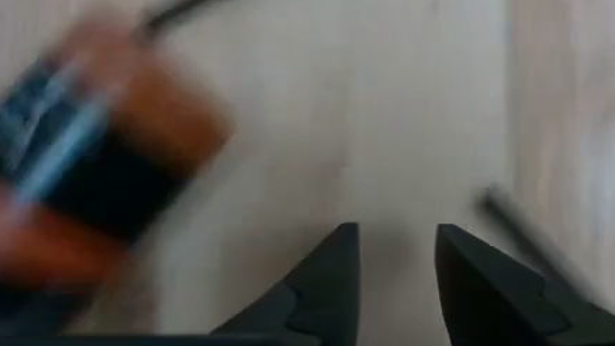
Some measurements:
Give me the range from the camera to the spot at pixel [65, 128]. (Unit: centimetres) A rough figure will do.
7 cm

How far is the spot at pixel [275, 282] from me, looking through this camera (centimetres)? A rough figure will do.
11 cm

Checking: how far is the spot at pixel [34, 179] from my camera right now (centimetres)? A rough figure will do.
7 cm

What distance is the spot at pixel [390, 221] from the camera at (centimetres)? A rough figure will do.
11 cm

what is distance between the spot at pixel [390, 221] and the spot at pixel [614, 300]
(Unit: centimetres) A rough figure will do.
7 cm

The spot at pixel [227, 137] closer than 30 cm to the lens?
Yes

